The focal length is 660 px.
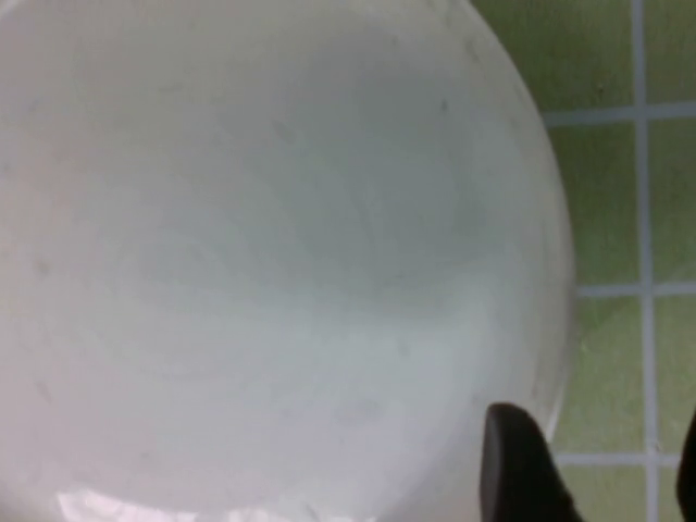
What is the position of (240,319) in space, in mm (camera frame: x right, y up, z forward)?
(-28, -12, 180)

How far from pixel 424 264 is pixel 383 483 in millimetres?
60

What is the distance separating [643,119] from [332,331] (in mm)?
95

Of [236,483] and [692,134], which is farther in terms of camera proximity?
[236,483]

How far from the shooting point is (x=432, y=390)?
0.175 meters

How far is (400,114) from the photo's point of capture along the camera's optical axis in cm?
17.0

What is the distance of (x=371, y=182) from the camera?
0.172m

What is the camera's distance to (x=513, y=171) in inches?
6.59

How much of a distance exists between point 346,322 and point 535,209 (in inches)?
2.23

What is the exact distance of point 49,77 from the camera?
18.0 centimetres

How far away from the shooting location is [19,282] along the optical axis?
0.613 feet

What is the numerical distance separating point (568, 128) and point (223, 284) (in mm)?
98

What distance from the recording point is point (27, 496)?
192 millimetres

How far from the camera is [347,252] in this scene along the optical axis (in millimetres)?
174

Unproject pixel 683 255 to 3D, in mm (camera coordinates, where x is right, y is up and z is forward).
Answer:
(84, 5, 165)

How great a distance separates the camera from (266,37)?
17.2 cm

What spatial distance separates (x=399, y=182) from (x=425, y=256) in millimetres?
20

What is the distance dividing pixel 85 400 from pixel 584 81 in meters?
0.158

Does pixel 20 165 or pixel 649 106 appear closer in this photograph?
pixel 649 106

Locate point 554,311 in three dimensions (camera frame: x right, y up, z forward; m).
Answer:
(0.053, -0.009, 0.169)
